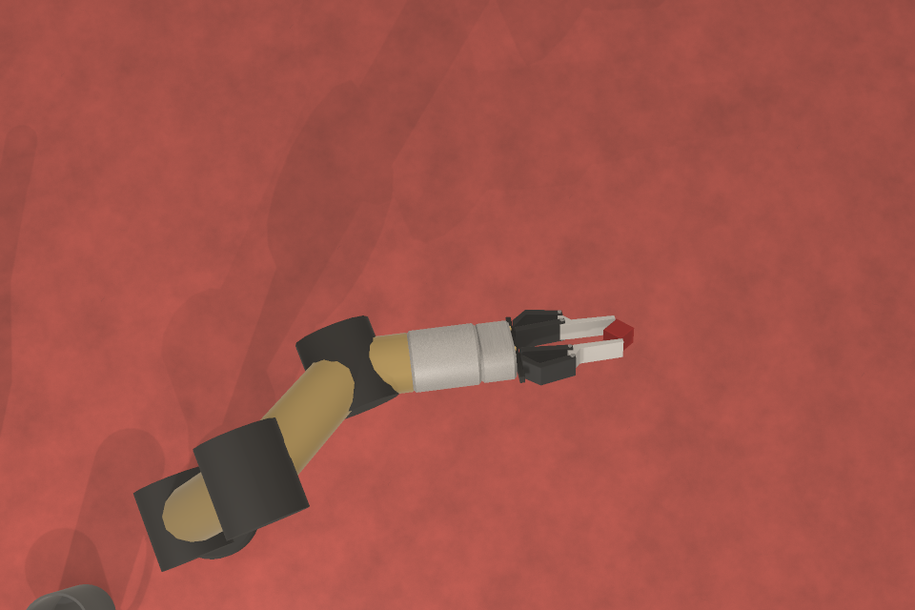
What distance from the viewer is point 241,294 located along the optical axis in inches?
58.69

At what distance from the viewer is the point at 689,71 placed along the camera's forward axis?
1.54 meters

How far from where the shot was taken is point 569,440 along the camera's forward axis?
1464mm

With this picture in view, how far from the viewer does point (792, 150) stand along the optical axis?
5.010 ft

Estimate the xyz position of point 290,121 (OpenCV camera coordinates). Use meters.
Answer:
(-0.230, -0.252, 1.528)

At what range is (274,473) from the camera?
105.4cm

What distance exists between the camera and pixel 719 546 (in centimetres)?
144.4

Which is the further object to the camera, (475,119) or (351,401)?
(475,119)

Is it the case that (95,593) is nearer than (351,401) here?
No

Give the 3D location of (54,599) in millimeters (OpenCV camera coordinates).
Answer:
(-507, 370, 1398)

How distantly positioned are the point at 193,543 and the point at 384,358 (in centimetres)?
29.3

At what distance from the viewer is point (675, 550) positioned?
144.3 centimetres

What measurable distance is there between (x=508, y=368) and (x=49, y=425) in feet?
2.14

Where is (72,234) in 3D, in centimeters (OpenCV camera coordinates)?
(-52.0, -9.5, 150.2)

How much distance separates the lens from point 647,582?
56.55 inches

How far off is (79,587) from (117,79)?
681mm

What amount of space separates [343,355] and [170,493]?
0.823 feet

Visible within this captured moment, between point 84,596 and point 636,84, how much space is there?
98.3 cm

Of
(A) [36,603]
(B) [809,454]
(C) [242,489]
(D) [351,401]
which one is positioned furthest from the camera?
(B) [809,454]

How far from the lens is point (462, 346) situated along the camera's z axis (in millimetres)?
1203

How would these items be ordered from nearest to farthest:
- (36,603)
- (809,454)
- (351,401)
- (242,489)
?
1. (242,489)
2. (351,401)
3. (36,603)
4. (809,454)

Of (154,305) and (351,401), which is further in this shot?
(154,305)

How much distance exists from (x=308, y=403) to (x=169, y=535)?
9.44 inches
